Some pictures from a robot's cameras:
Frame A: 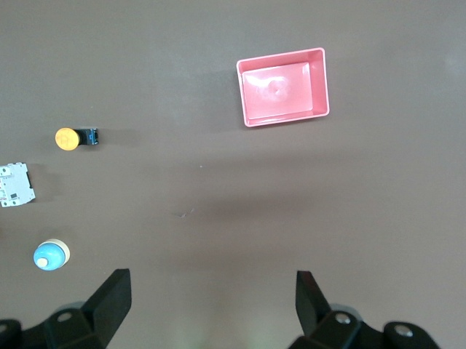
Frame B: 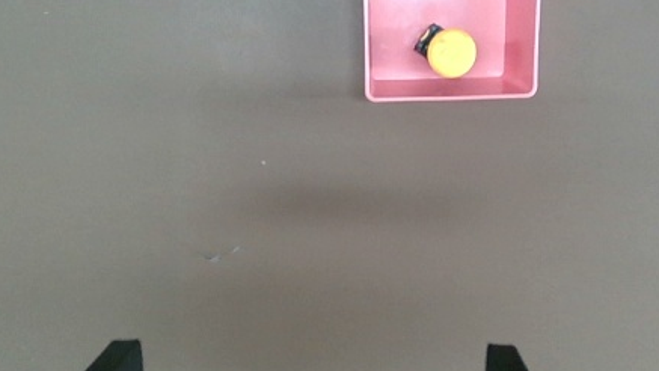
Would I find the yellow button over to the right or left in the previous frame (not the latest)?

left

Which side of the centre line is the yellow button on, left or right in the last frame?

right

